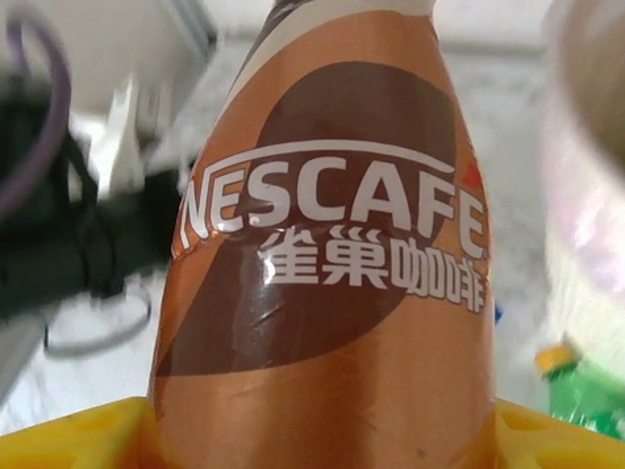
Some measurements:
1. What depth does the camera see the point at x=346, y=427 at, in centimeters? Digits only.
6.2
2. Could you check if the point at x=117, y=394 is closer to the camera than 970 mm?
Yes.
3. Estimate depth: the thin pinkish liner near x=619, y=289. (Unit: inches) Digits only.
9.2
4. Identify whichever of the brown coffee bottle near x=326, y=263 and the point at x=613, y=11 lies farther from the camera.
point at x=613, y=11
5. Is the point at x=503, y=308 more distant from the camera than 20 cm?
Yes.
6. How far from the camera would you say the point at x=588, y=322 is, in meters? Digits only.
0.368
